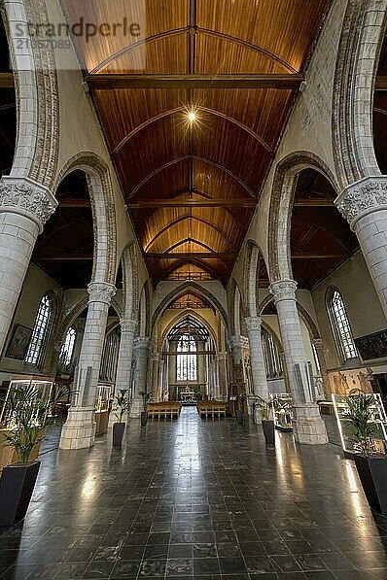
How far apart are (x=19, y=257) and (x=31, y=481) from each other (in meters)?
3.19

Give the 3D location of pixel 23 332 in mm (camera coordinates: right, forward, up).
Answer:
(-8526, 15175, -2147)

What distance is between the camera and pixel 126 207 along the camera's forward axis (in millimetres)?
11354

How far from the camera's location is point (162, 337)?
82.9ft

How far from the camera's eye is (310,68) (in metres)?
7.03

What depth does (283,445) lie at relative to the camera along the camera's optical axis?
7.55 m

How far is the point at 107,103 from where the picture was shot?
8397 millimetres

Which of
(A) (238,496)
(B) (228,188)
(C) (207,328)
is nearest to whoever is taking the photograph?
(A) (238,496)

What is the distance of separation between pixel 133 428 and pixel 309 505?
8.91 metres

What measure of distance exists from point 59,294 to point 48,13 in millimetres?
15200

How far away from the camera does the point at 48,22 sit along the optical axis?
556cm

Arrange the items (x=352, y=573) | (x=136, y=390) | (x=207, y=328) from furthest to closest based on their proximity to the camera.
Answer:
(x=207, y=328) > (x=136, y=390) > (x=352, y=573)

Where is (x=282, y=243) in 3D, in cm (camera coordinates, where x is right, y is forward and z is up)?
(288, 979, 151)

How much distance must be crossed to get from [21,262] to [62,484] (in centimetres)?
354

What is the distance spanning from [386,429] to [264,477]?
239 cm

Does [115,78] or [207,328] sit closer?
[115,78]

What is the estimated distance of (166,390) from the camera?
32488 millimetres

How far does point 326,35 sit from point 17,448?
361 inches

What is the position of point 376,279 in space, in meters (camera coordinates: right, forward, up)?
(3.01, 4.96, 0.18)

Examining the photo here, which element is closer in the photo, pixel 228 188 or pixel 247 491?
pixel 247 491

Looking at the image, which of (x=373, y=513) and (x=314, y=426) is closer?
(x=373, y=513)

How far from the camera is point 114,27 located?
23.6 ft

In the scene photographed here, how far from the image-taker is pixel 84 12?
6676 millimetres
